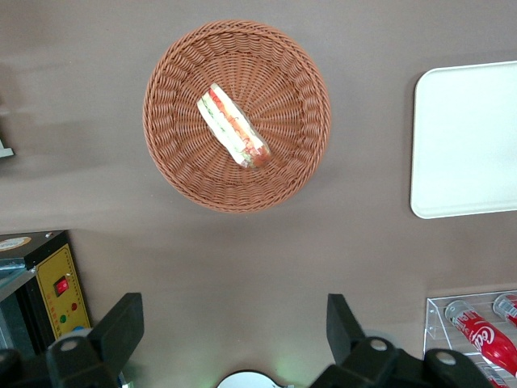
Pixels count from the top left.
Which of the basket at (x=264, y=72) or the plastic-wrapped triangular white-bread sandwich at (x=230, y=125) would throw a shadow covering more area if both stood equally far from a single light? Return JSON. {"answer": "the basket"}
Held at the same distance in front of a wrist camera, which would block less of the view, the basket at (x=264, y=72) or the plastic-wrapped triangular white-bread sandwich at (x=230, y=125)? Return JSON. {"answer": "the plastic-wrapped triangular white-bread sandwich"}
